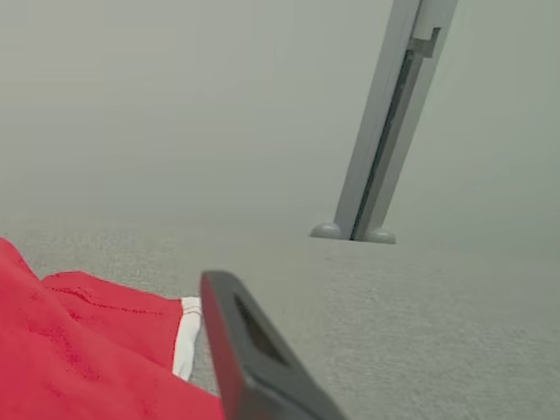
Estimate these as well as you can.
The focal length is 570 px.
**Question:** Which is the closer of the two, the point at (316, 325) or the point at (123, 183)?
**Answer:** The point at (316, 325).

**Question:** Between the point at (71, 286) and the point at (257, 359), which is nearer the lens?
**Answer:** The point at (257, 359).

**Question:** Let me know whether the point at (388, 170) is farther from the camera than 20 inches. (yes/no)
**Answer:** Yes.

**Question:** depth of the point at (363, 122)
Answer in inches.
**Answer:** About 31.0 inches.

